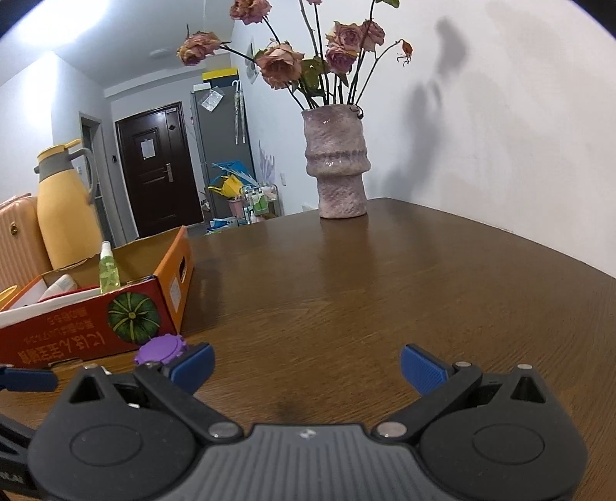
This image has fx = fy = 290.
> So how far away from us is pixel (318, 275) in this picture (inches)? Answer in JSON.
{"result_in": 14.1}
> Ranking pixel (516, 327) and pixel (93, 194) by distance from the camera, which comes out farther? Answer in JSON.
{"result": "pixel (93, 194)"}
> Which one is closer to the lens, pixel (112, 312) or pixel (377, 393), in this image? Answer in JSON.
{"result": "pixel (377, 393)"}
> If you measured straight from pixel (147, 197) to pixel (377, 393) with a ruler, what would you get (inches)? Answer in JSON.
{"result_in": 191.6}
> Could you figure out which of pixel (147, 197) and pixel (532, 363) is farther away? Answer in JSON.
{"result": "pixel (147, 197)"}
